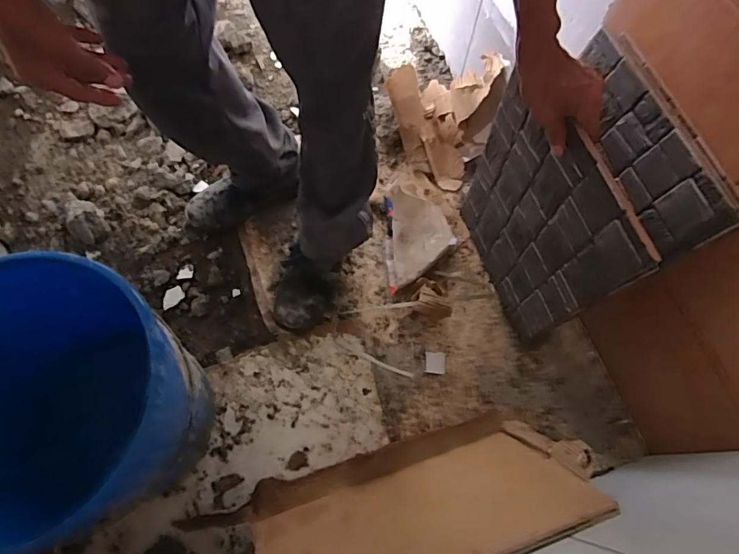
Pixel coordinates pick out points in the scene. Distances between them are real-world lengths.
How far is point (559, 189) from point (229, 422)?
658 mm

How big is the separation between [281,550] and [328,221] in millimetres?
503

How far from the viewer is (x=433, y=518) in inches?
25.76

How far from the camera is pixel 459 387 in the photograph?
88.5cm

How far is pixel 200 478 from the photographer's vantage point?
80.7 centimetres

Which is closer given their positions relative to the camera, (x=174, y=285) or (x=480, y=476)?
(x=480, y=476)

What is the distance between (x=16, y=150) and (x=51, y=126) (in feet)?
0.272

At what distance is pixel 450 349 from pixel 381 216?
31.0cm

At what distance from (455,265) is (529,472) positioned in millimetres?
416

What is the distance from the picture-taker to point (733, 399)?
0.642 meters

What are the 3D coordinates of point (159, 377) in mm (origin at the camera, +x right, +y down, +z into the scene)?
(-237, 114, 535)

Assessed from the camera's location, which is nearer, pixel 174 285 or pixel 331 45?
pixel 331 45

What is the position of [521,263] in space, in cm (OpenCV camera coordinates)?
(25.0, -2.3, 77.7)

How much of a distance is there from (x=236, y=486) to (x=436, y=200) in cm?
66.7

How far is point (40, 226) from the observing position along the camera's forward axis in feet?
3.093

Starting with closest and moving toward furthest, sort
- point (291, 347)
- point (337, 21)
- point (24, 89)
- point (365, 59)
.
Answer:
point (337, 21)
point (365, 59)
point (291, 347)
point (24, 89)

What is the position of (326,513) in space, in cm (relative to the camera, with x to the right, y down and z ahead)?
(-6.7, 36.7, 73.4)

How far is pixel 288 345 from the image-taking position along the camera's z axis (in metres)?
0.893

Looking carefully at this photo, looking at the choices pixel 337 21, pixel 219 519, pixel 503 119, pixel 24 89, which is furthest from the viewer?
pixel 24 89

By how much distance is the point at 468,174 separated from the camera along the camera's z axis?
103.7cm

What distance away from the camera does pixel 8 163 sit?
95.8 centimetres

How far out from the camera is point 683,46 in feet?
1.851
